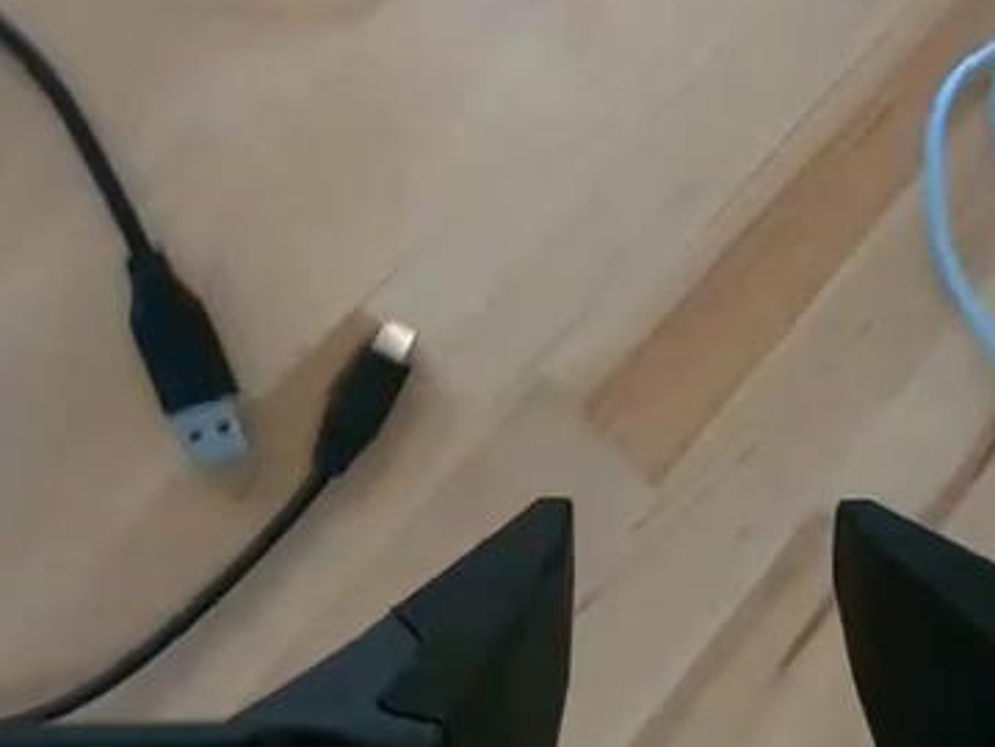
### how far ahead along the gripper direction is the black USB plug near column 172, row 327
7.7cm or so.

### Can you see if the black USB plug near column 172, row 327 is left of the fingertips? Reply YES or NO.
YES

